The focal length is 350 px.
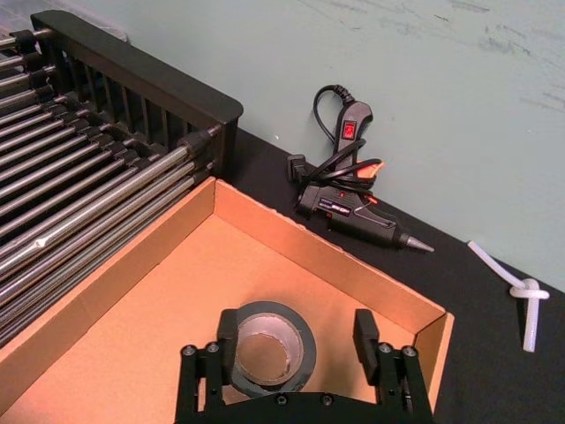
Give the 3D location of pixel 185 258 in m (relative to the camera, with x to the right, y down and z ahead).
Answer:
(-0.076, 0.032, 0.267)

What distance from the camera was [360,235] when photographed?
0.31 meters

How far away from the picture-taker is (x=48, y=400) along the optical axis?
0.19m

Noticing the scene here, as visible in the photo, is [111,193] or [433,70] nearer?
[111,193]

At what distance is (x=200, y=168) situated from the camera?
0.26m

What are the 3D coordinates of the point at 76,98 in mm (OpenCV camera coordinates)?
(-207, -118, 342)

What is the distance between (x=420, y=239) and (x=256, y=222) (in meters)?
0.16

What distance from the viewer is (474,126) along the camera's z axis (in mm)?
266

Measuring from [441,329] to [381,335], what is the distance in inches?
1.78

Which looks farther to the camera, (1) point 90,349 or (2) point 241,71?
(2) point 241,71

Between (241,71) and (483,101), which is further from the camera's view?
(241,71)

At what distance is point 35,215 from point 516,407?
14.48 inches

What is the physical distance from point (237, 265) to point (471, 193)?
209 millimetres

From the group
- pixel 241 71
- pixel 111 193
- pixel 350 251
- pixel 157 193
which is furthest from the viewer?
pixel 241 71

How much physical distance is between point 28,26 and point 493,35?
437 millimetres

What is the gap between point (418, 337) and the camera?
25.1cm

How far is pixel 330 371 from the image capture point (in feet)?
0.76

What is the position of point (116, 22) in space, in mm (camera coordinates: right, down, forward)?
(-194, -225, 398)

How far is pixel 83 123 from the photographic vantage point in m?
0.33

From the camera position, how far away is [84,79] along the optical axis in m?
0.32

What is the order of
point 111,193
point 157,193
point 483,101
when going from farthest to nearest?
point 483,101 → point 157,193 → point 111,193

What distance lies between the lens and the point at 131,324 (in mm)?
226

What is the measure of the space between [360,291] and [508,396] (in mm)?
124
